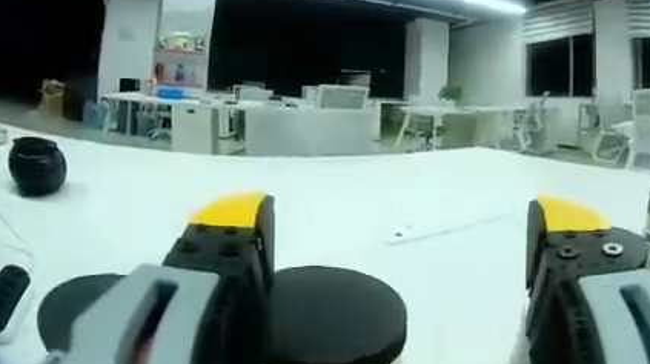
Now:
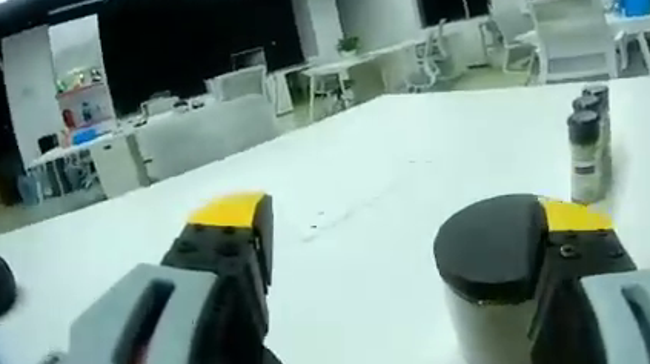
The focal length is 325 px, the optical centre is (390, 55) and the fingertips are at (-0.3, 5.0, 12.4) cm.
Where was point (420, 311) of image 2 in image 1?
[488, 328]
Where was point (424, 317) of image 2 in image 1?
[490, 335]
